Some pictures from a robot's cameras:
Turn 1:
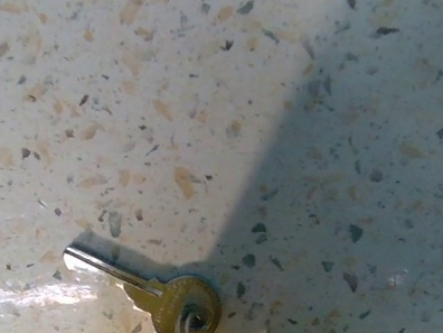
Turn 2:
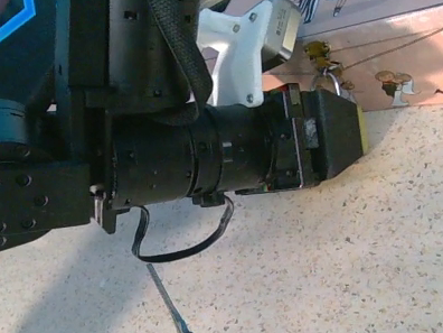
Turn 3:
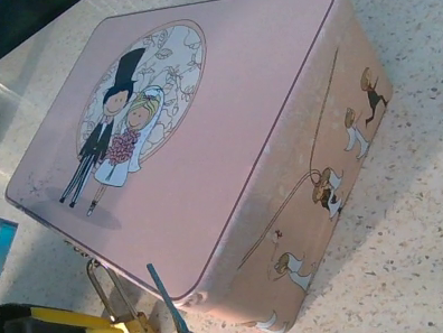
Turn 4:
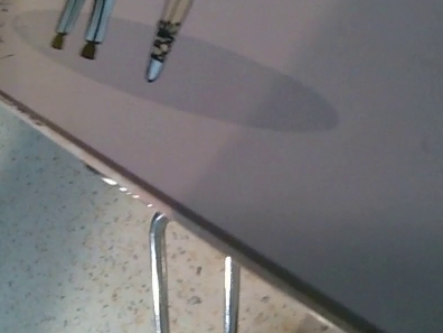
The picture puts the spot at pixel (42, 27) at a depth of 112 mm.
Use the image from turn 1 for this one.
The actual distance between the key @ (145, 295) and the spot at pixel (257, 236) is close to 26 mm.
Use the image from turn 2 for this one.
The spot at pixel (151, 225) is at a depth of 446 mm.
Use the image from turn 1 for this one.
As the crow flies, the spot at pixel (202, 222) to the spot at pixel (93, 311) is 31 mm.
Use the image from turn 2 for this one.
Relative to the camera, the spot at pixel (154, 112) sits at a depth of 223 mm.
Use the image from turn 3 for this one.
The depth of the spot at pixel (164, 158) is 243 mm.
